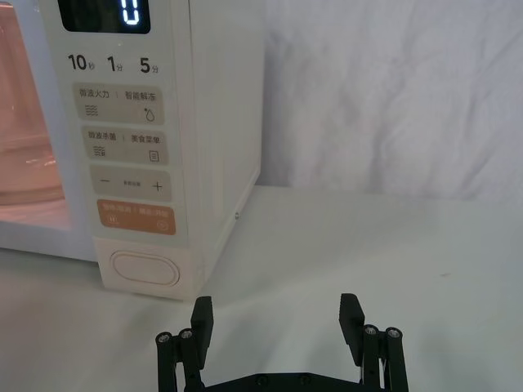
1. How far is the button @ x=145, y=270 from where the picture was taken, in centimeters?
About 25.1 centimeters
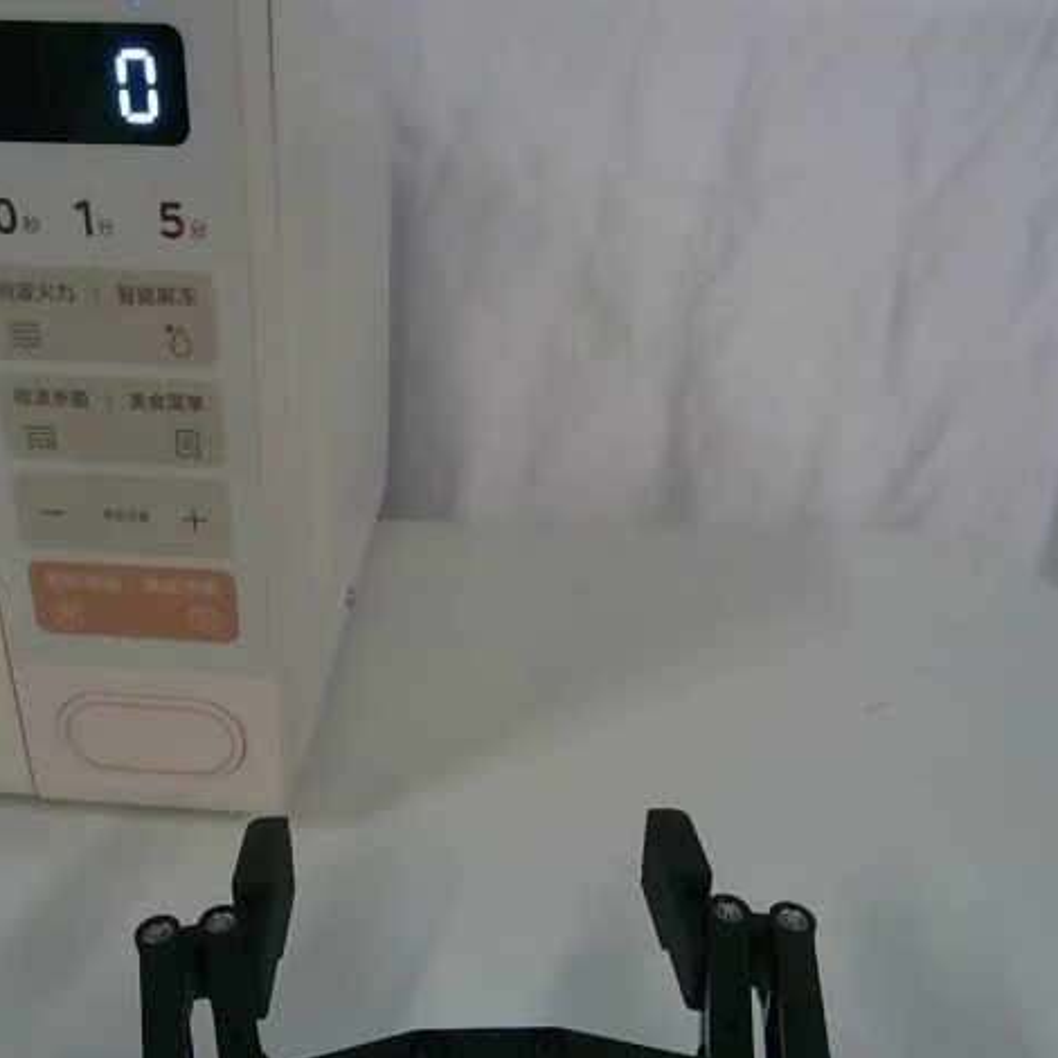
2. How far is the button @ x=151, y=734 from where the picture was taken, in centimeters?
About 26.8 centimeters
